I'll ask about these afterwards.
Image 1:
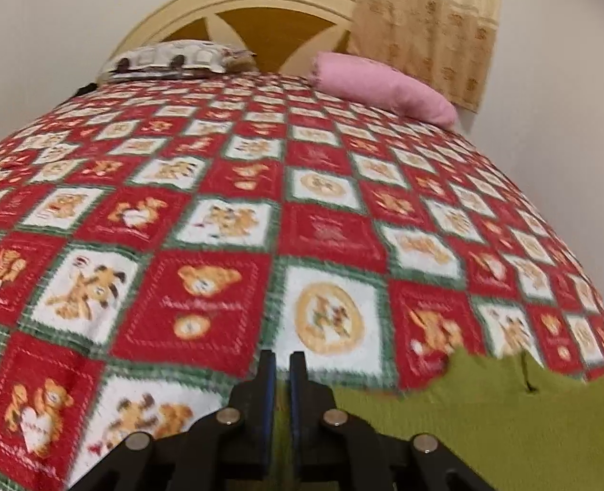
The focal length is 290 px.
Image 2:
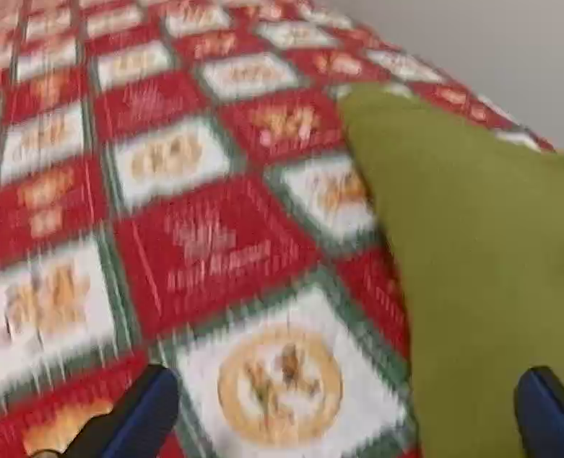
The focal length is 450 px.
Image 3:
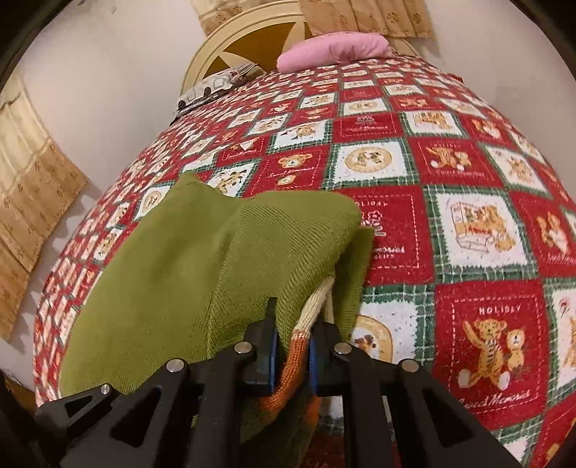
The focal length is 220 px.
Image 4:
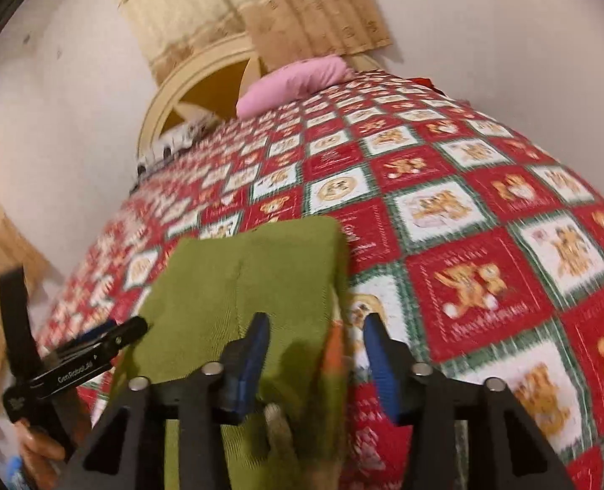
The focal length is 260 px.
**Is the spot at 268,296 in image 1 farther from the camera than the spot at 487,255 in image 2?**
yep

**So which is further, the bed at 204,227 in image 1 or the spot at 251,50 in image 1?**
spot at 251,50 in image 1

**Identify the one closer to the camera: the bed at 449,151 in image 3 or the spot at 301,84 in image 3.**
bed at 449,151 in image 3

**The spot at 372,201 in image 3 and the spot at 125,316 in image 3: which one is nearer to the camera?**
spot at 125,316 in image 3

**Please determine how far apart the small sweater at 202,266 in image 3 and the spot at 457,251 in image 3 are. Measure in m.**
0.176

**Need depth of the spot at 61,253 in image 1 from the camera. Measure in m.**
0.184

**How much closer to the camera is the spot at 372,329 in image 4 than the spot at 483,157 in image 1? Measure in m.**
0.735

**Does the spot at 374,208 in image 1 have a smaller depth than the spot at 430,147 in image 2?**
nope

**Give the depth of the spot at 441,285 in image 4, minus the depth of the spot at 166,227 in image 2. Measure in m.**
-0.078

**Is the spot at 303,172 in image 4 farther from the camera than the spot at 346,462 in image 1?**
yep

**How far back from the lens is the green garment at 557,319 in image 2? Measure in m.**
0.136

